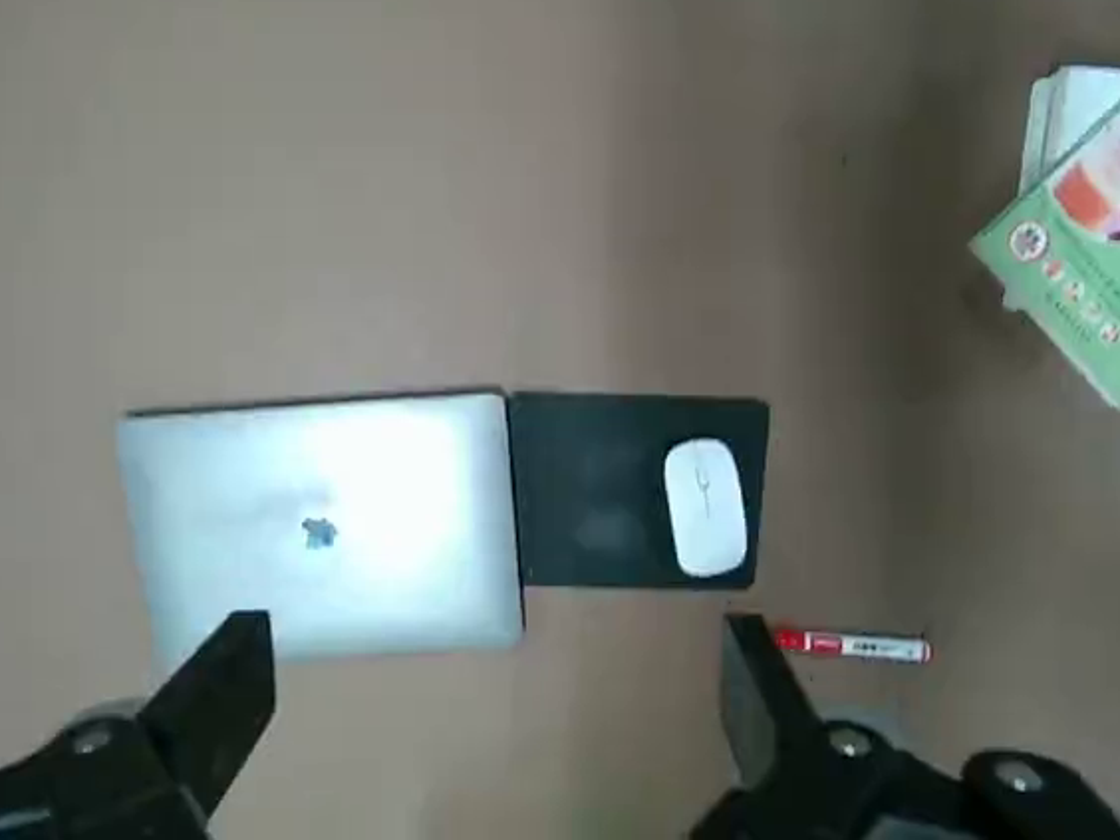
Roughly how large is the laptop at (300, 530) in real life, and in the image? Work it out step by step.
Physical size ≈ 30.5 cm
Edges: (136, 541), (512, 518)
Size in pixels = √((512 - 136)² + (541 - 518)²) = 377 px
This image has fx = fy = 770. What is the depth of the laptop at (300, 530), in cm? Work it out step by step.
Distance = focal length × physical size / size in pixels = 770 × 30.5 / 377 = 62.3 cm
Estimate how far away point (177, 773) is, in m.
0.106
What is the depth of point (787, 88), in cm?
57.5
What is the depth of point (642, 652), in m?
0.651
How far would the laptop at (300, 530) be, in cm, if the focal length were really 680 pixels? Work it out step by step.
Distance = focal length × physical size / size in pixels = 680 × 30.5 / 377 = 55.0 cm
